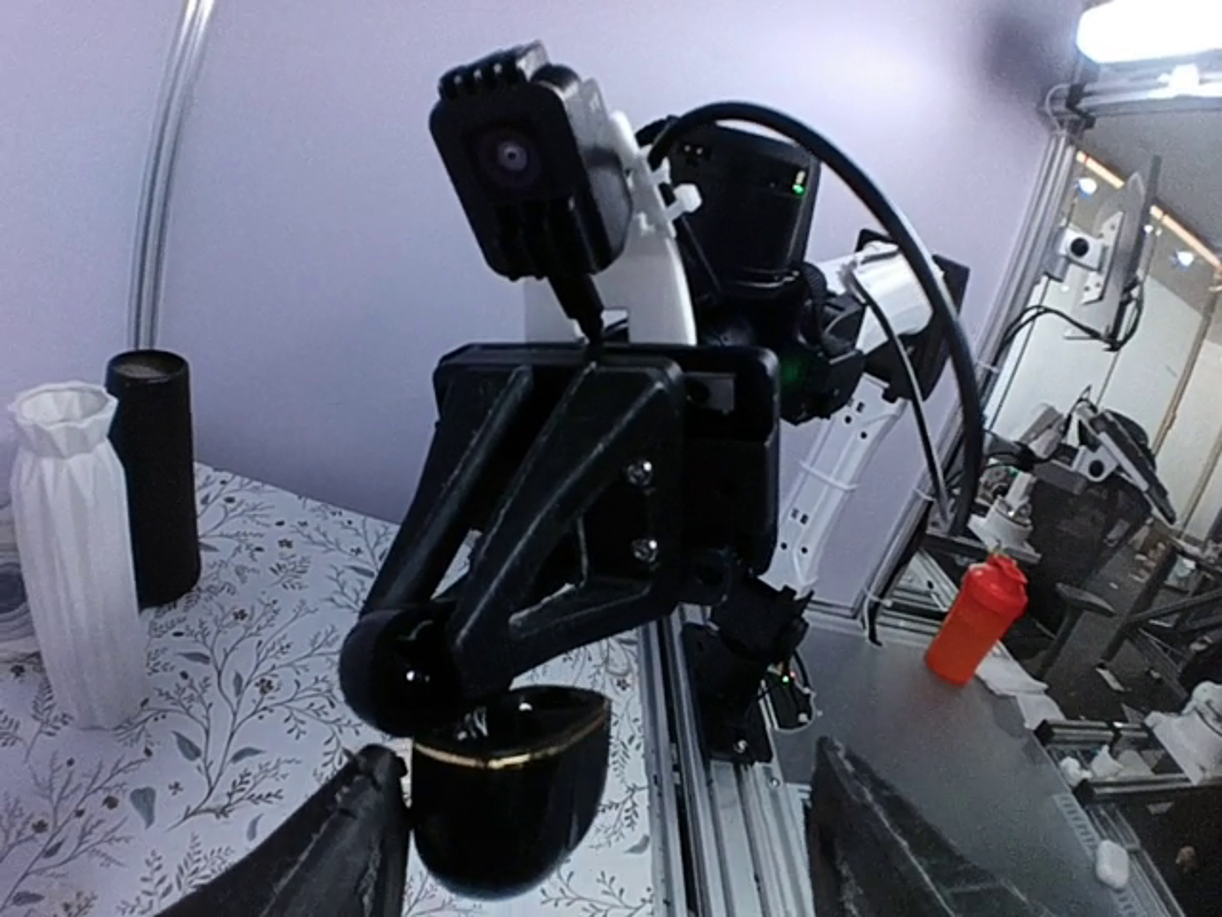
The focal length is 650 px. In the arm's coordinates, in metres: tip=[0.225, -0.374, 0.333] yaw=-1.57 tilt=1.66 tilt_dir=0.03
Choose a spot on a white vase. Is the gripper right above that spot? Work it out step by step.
White vase: pixel (69, 491)
Spot straight below the gripper: (599, 796)
Error right in the image: about -0.282 m
Error up in the image: about 0.186 m
Image right, in the arm's axes = (cos(yaw), sin(yaw)) = (cos(-1.57), sin(-1.57)) = (0.001, -1.000)
Image up, in the arm's axes = (-sin(yaw), cos(yaw)) = (1.000, 0.001)
Move = error right * image right + error up * image up = -0.282 * (0.001, -1.000) + 0.186 * (1.000, 0.001) = (0.186, 0.282) m
Target = tip + move = (0.225, -0.374) + (0.186, 0.282) = (0.411, -0.092) m
Distance to move = sqrt(0.186^2 + 0.282^2) = 0.338 m
Lined up (within 0.02 m)? 0.338 >= 0.02, so no
